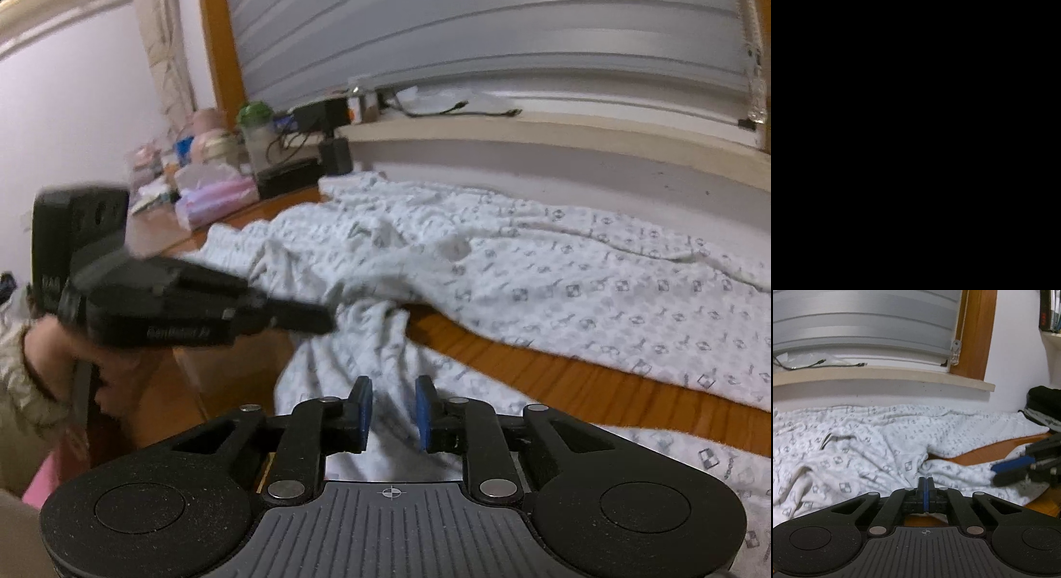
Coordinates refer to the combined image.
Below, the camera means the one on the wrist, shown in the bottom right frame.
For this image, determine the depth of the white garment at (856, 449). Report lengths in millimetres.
207

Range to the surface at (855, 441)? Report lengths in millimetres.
220

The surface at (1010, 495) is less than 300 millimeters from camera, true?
Yep.

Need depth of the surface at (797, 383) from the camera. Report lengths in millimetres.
317

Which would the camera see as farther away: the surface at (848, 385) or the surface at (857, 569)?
surface at (848, 385)

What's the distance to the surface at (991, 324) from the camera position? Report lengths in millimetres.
416

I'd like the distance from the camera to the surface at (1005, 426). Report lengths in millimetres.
437

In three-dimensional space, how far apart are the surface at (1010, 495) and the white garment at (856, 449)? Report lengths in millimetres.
200

